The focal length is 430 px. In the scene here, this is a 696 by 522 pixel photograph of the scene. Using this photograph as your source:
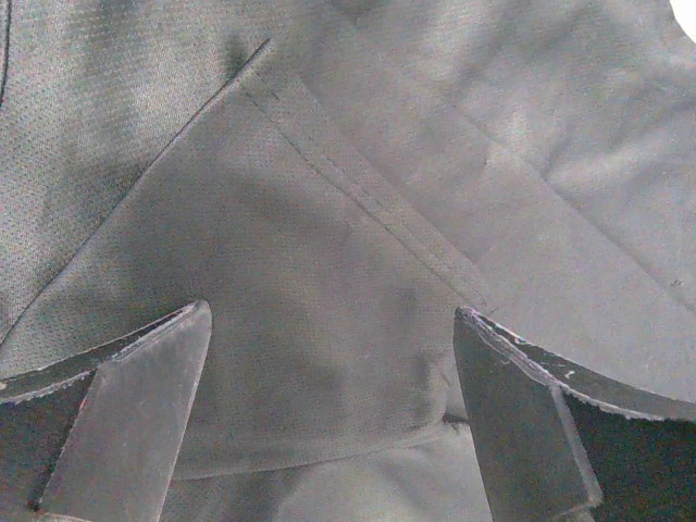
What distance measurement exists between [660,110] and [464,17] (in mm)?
132

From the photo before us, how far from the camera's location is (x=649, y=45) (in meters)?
0.203

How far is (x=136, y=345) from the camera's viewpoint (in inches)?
4.02

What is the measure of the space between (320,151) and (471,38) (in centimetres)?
7.6

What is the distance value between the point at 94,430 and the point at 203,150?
9.0cm

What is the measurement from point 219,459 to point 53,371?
0.106 metres

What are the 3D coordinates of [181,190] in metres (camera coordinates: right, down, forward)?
(-0.054, -0.024, 0.140)

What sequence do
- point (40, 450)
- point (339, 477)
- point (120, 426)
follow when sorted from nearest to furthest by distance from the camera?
point (40, 450) < point (120, 426) < point (339, 477)

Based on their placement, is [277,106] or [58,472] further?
[277,106]

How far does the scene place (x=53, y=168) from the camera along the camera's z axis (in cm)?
12.5

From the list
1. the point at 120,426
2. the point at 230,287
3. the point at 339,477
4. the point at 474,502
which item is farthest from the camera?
the point at 474,502

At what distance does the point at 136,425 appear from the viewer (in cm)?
9.9

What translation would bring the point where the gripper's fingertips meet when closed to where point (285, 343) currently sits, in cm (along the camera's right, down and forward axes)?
(-1.9, 1.4, 2.2)

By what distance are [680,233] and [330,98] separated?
9.32 inches

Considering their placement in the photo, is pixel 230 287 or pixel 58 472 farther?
pixel 230 287

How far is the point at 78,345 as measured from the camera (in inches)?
5.54

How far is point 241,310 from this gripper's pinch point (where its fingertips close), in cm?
3.5

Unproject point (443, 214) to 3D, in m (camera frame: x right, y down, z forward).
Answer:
(0.042, -0.021, 0.183)

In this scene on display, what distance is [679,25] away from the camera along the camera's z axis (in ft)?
0.679

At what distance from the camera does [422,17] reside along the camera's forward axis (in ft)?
0.510

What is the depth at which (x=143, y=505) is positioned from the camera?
10.2 cm

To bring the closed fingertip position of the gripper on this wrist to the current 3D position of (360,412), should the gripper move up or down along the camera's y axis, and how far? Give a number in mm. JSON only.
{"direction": "down", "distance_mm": 51}

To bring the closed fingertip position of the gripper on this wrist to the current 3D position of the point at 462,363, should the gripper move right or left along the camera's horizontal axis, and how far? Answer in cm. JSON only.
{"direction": "right", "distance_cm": 4.3}

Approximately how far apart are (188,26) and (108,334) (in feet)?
0.337

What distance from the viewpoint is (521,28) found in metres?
0.173

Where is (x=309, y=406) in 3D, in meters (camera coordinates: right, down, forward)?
(-0.016, 0.062, 0.184)
